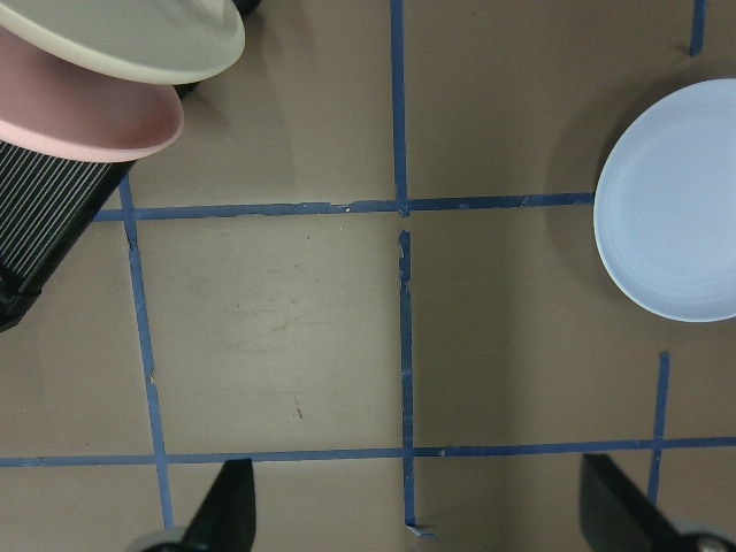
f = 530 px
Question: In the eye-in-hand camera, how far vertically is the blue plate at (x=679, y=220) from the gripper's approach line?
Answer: Up 7.3 cm

